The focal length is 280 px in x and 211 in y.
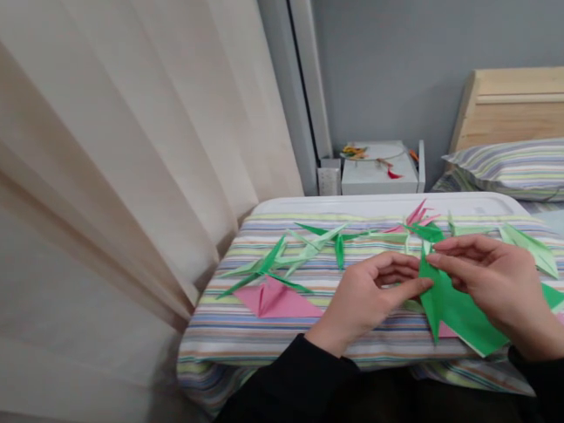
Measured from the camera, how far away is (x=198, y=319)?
32.9 centimetres

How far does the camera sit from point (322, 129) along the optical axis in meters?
1.022

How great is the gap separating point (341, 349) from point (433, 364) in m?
0.202

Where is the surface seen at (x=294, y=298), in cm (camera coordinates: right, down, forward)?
(1.3, 13.6, 31.9)

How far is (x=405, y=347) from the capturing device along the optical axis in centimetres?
24.3

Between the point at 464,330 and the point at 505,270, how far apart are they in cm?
10.2

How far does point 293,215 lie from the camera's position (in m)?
0.480

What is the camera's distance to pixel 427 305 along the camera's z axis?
0.230m

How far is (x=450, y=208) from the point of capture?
0.447 m

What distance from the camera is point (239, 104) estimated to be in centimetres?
50.6

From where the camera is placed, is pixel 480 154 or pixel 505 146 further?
pixel 480 154

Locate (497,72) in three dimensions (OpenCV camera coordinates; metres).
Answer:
(0.732, -0.638, 0.910)

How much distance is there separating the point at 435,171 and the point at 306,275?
1232mm

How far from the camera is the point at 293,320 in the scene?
296 mm

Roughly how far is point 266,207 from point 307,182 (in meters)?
0.454

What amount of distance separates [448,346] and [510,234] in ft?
0.779

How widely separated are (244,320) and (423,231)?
27.8 centimetres

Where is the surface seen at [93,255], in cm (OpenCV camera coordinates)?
(-15.2, 5.2, 27.5)

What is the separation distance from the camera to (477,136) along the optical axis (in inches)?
39.83
